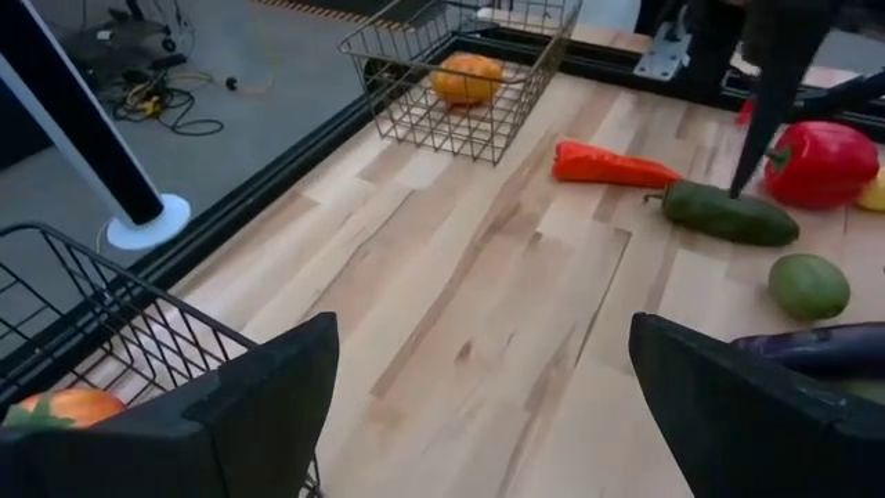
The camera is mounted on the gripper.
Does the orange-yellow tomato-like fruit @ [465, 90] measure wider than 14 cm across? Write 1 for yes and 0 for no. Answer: 0
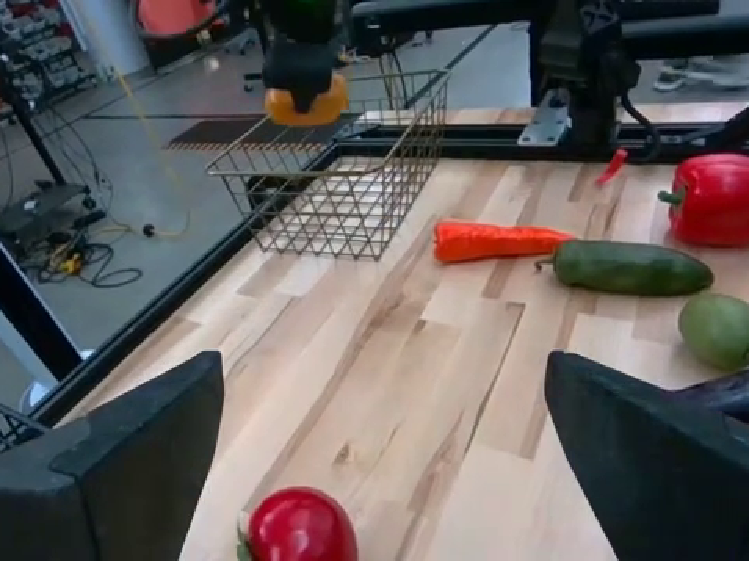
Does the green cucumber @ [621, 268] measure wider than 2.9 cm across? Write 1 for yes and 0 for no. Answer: 1
